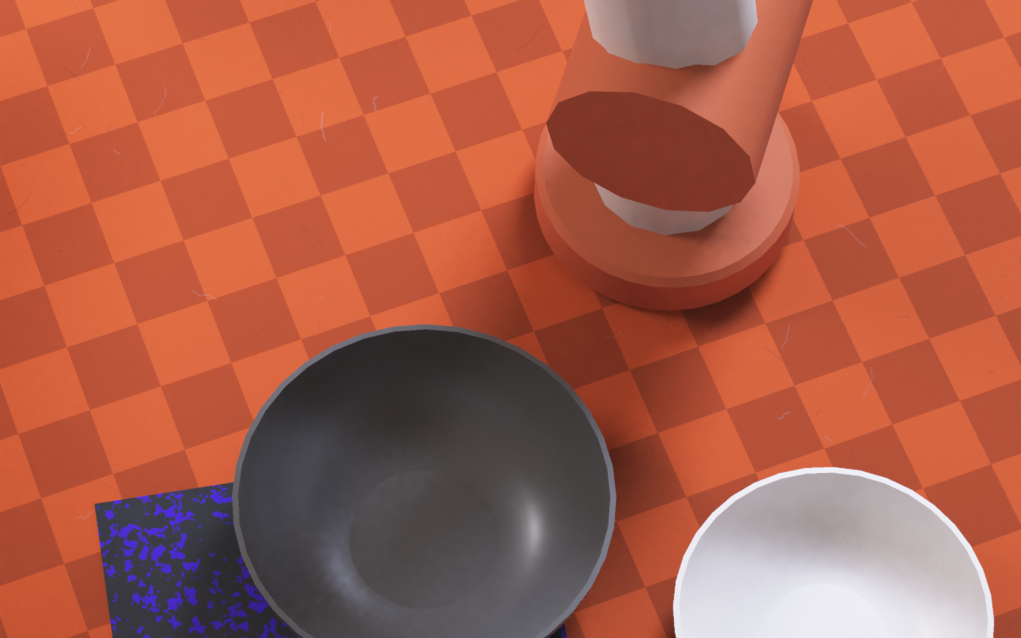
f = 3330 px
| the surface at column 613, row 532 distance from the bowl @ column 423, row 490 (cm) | 10 |
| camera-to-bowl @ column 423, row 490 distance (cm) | 174 |
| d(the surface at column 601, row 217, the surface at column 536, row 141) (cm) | 8 |
